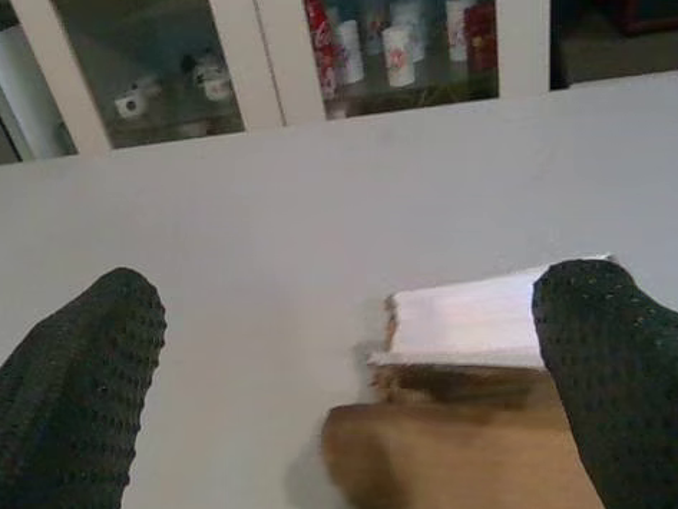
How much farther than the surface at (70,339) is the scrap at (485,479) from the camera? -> Around 0.073 metres.
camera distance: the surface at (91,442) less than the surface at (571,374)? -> Yes.
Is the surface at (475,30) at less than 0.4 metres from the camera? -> No.
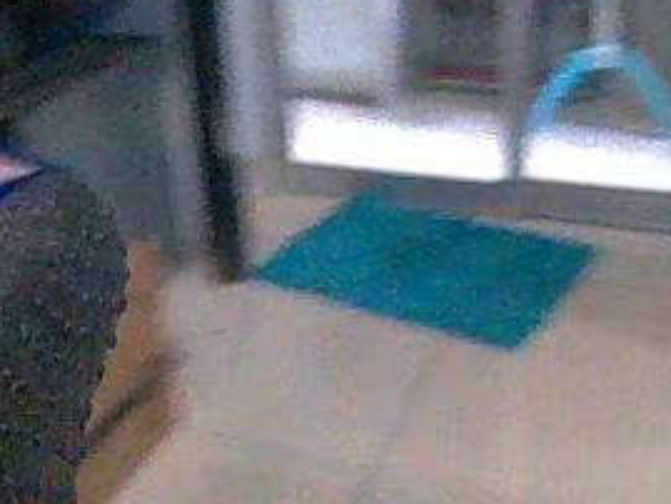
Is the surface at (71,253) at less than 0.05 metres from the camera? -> No.
